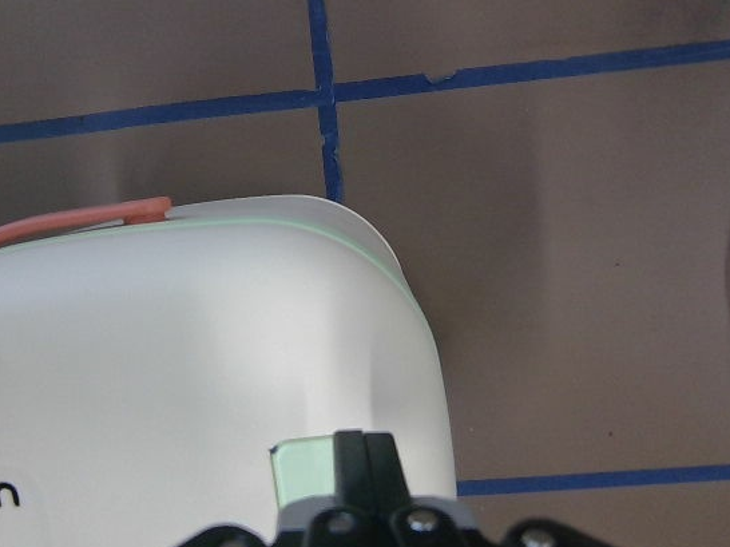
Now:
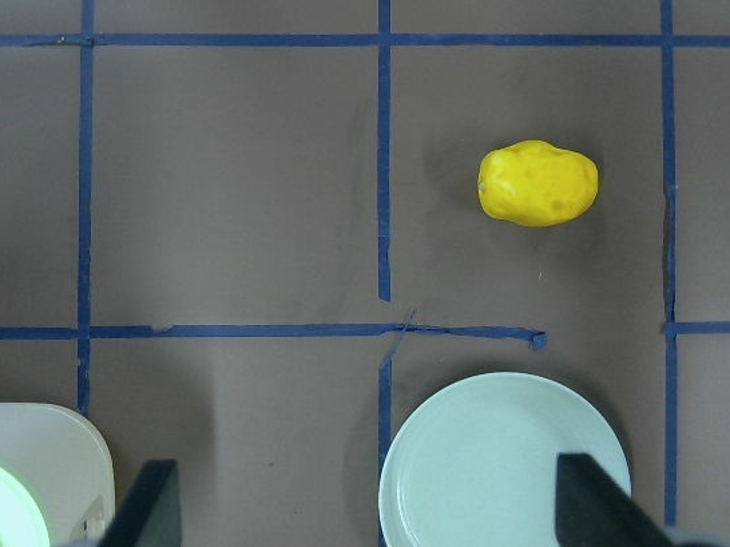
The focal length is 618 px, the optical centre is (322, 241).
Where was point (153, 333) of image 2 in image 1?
[429, 85]
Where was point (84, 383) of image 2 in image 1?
[334, 170]
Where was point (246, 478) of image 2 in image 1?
[580, 284]
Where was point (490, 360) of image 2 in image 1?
out of view
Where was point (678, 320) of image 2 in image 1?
out of view
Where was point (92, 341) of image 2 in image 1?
[340, 107]
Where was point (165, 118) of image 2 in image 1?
out of view
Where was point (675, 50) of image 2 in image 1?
out of view
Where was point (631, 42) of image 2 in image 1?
out of view
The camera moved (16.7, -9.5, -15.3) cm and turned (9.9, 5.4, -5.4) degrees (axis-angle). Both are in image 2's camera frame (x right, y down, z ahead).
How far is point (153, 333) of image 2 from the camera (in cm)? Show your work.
Match in image 1: (429, 85)
Lens distortion: small
With the camera's turn undone = (429, 85) rotated by (-9.9, -5.4, 5.4) degrees = (376, 204)
Shift in x = 376 − 153 = 223 px
Pixels from centre = 376 − 322 = 54 px
Depth = (focal length × move right − pixels from centre × move ahead) ÷ shift = (618 × 16.7 − 54 × (-15.3)) ÷ 223 = (10320.6 − (-826.2)) ÷ 223 = 11146.8 ÷ 223 = 50.0 cm
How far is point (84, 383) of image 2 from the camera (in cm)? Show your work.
Match in image 1: (334, 170)
Lens distortion: small
With the camera's turn undone = (334, 170) rotated by (-9.9, -5.4, 5.4) degrees = (277, 276)
Shift in x = 277 − 84 = 193 px
Pixels from centre = 277 − 322 = -45 px
Depth = (focal length × move right − pixels from centre × move ahead) ÷ shift = (618 × 16.7 − (-45) × (-15.3)) ÷ 193 = (10320.6 − 688.5) ÷ 193 = 9632.1 ÷ 193 = 49.9 cm
